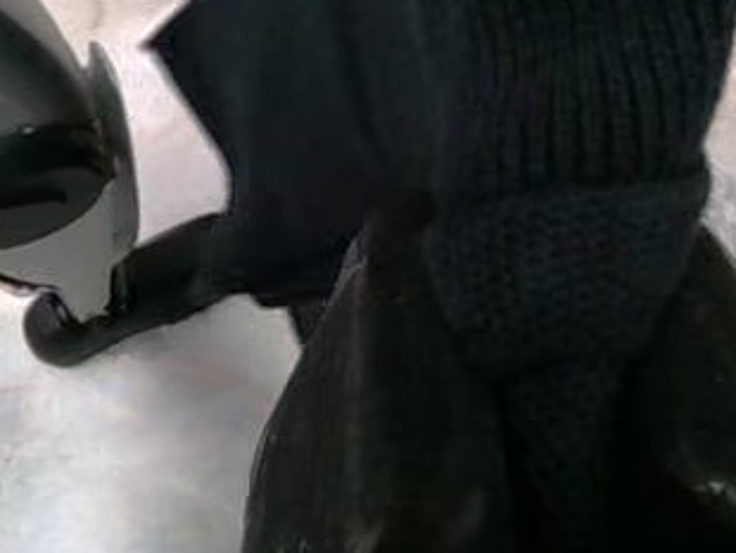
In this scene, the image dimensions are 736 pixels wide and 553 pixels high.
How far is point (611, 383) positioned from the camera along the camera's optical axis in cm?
6.0

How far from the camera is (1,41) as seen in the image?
1.137 ft

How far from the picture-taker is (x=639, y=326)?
0.06 m

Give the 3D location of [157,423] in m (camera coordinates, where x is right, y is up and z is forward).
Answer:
(-0.156, -0.109, 0.733)

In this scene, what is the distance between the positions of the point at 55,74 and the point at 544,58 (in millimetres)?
357

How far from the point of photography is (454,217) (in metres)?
0.06

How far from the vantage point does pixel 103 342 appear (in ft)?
2.40

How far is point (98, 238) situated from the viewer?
0.50m

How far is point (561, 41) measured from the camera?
2.34 inches

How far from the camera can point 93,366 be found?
749 millimetres

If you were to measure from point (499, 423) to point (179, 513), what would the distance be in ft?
2.26

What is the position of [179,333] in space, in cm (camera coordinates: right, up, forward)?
(-14.4, -4.3, 74.9)

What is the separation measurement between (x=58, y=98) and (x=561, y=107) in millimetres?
363

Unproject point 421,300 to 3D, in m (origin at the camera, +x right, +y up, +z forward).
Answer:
(0.004, -0.002, 0.064)

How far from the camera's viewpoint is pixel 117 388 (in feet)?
2.44

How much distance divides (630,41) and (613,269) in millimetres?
14
